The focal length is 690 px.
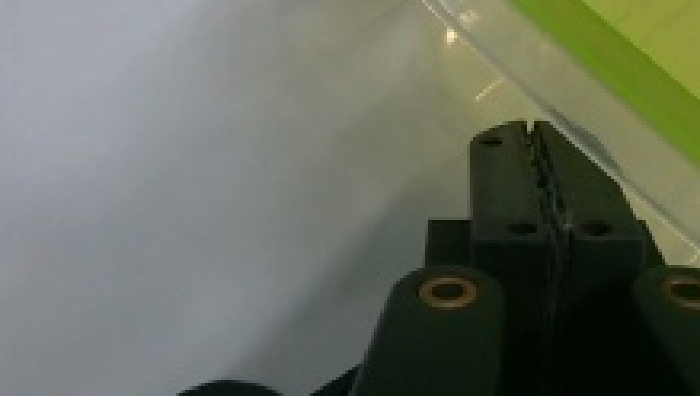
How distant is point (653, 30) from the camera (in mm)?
146

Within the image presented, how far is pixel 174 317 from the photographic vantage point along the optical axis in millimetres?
109

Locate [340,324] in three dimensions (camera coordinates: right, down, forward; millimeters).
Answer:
(-1, 19, 109)

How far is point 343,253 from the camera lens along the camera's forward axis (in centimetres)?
11.3

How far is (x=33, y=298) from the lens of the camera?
11.0cm

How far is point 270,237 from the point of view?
114mm

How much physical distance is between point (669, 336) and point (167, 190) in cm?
8.2

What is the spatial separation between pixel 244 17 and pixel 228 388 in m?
0.085

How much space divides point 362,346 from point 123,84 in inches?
2.42

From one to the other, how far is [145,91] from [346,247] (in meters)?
0.045

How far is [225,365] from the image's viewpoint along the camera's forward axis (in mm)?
106

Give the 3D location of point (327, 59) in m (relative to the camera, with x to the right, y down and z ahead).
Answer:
(-0.004, -0.026, 0.129)

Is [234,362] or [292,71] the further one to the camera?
[292,71]

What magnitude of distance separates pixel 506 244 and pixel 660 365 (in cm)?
2.1

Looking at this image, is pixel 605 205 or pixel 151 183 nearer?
pixel 605 205

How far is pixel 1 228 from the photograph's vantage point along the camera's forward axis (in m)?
0.114

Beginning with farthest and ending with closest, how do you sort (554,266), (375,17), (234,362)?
(375,17) → (234,362) → (554,266)

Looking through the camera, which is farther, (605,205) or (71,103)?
(71,103)

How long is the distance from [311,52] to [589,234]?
7.0cm

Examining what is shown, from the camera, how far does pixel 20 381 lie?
10.5 centimetres

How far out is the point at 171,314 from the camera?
10.9 centimetres

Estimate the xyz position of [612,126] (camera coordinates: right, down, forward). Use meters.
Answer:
(0.044, -0.012, 0.110)

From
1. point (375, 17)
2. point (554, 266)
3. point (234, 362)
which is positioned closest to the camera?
point (554, 266)
